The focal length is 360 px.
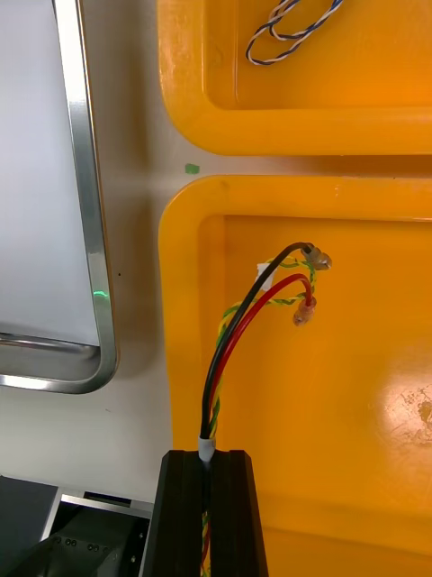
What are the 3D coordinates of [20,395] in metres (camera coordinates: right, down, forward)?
(-0.154, 0.088, 0.289)

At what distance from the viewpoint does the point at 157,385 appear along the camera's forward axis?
26.0 cm

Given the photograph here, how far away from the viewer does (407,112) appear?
115 mm

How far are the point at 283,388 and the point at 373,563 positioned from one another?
0.166 meters

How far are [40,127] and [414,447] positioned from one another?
12.23 inches

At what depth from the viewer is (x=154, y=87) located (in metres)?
0.186

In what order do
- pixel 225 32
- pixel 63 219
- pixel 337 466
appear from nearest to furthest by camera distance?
pixel 225 32 → pixel 63 219 → pixel 337 466

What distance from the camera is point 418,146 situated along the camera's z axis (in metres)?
0.118

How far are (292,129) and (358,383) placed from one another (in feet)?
0.562

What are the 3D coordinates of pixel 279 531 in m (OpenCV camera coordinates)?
(0.059, 0.200, 0.289)

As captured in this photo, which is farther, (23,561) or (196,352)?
(23,561)

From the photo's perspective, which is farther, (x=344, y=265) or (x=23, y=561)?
(x=23, y=561)

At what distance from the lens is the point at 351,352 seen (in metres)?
0.221

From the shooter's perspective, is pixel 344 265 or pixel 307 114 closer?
pixel 307 114

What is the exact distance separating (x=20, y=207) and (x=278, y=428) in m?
0.228

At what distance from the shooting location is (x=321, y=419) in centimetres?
24.4

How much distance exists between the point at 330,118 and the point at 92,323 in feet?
0.627

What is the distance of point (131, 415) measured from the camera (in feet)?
0.904

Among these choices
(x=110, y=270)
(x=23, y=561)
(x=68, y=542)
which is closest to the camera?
(x=110, y=270)

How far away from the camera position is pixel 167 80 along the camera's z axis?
12.3 centimetres

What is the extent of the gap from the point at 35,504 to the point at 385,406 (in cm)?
59.9

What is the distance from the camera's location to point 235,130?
125 mm

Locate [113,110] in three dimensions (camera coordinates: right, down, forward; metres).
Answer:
(-0.052, -0.097, 0.194)
